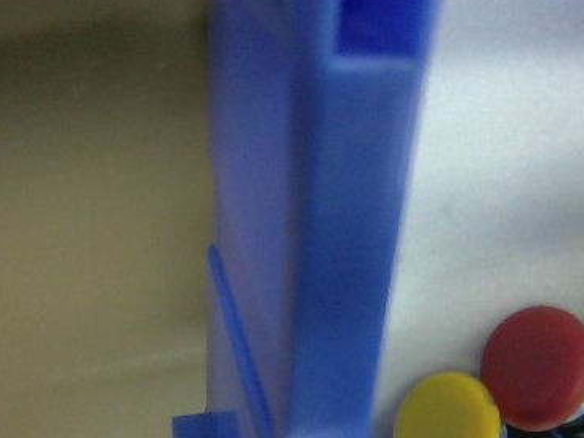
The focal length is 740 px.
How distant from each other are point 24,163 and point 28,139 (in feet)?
0.04

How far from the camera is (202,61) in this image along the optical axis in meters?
0.32

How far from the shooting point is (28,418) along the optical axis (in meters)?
0.37

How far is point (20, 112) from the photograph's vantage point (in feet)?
1.05

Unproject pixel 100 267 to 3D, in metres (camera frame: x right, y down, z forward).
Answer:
(-0.091, 0.023, 0.346)

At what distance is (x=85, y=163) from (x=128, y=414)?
0.13 meters

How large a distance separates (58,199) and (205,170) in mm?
69

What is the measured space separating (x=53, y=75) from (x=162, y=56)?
0.05 metres

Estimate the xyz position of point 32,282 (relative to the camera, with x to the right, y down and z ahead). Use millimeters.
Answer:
(-124, 30, 345)

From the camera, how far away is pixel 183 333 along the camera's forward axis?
0.36m

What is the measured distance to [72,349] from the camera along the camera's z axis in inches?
14.09

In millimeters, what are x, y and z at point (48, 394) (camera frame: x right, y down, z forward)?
(-123, 89, 364)

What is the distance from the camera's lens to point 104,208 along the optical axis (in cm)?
33.7

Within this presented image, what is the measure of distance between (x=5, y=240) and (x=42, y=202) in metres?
0.03

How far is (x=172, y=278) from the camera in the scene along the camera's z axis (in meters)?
0.35

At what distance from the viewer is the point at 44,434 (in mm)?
372

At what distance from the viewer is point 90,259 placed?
13.54 inches
